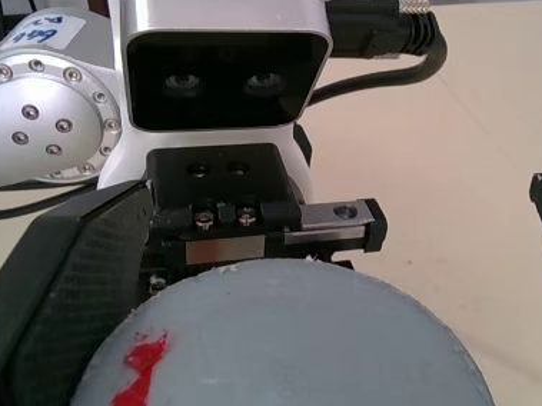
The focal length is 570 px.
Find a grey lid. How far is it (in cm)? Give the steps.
Position in the image: (305, 382)
Endpoints: (82, 380), (484, 380)
Size in pixels = 484 - 82 = 402 px
Real size ≈ 4.9 cm
Depth = focal length * real size / size in pixels = 570 * 4.9 / 402 = 6.9 cm
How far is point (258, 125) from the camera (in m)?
0.15
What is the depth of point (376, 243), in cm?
15.8
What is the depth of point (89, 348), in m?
0.07
